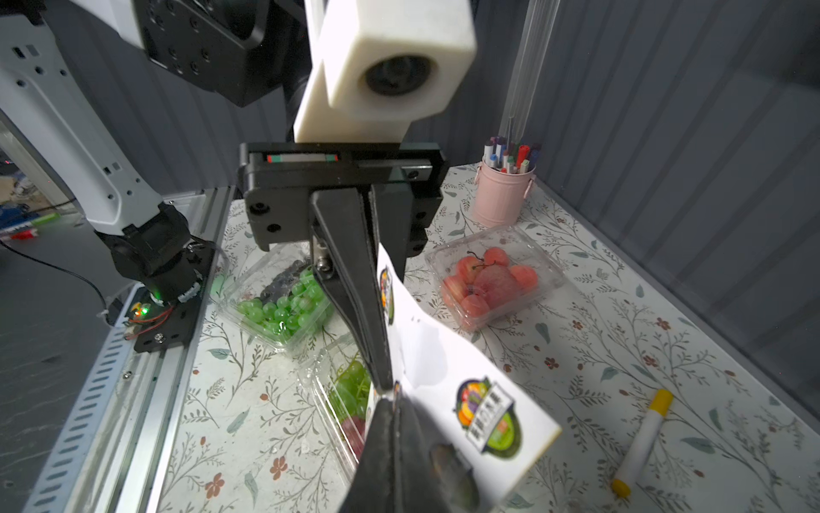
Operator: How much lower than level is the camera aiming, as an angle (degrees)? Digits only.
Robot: 44
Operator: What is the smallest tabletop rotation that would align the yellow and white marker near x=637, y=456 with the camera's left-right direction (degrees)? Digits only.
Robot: 42
